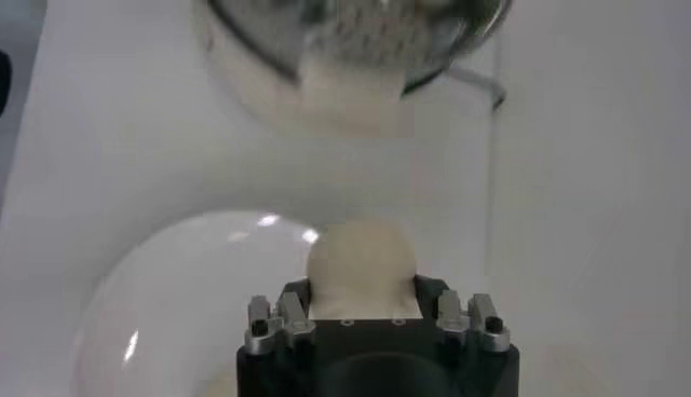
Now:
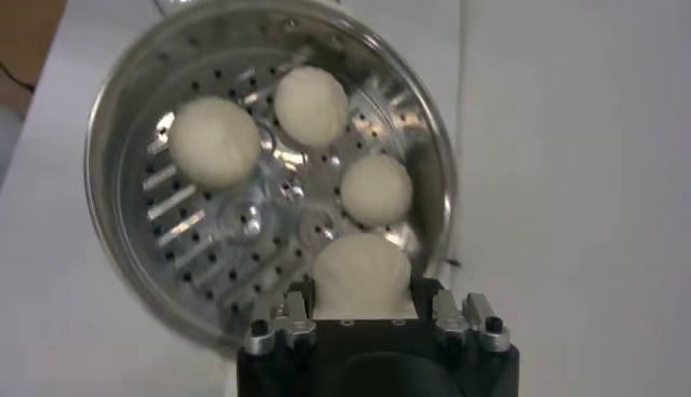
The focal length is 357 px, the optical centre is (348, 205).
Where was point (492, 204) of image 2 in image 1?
[538, 45]
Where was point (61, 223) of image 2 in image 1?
[113, 21]
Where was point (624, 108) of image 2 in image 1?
out of view
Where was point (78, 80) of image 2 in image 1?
out of view
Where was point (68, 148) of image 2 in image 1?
out of view
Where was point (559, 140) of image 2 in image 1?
out of view
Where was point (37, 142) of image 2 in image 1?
out of view
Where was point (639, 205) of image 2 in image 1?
out of view
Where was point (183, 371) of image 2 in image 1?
[237, 175]
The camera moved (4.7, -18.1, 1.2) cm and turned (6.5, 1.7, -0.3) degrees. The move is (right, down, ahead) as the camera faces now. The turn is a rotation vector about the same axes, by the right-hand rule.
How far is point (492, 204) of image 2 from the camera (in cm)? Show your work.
Match in image 1: (538, 45)
Lens distortion: small
Without the rotation = (538, 45) rotated by (-6.5, -1.7, 0.3) degrees = (518, 94)
Disparity in y = 94 - 204 = -110 px
Pixels from centre = 94 - 205 = -111 px
Depth = (focal length · move down - pixels from centre · move ahead) / disparity = (357 · (-18.1) - (-111) · 1.2) / (-110) = (-6461.7 - (-133.2)) / (-110) = -6328.5 / (-110) = 57.5 cm
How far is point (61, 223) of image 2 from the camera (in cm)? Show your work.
Match in image 1: (113, 21)
Lens distortion: small
Without the rotation = (113, 21) rotated by (-6.5, -1.7, 0.3) degrees = (111, 65)
Disparity in y = 65 - 223 = -158 px
Pixels from centre = 65 - 205 = -140 px
Depth = (focal length · move down - pixels from centre · move ahead) / disparity = (357 · (-18.1) - (-140) · 1.2) / (-158) = (-6461.7 - (-168)) / (-158) = -6293.7 / (-158) = 39.8 cm
